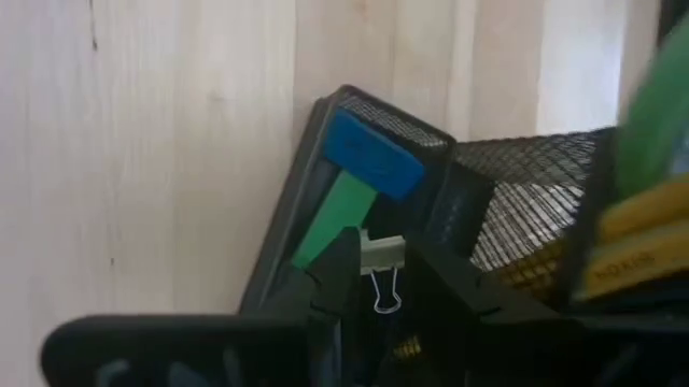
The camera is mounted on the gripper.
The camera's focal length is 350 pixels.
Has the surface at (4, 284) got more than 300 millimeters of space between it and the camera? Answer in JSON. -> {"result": false}
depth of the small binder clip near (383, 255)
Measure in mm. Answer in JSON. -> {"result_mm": 100}
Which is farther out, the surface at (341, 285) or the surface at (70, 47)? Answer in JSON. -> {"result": "surface at (70, 47)"}
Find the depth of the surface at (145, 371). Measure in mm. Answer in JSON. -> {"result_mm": 34}
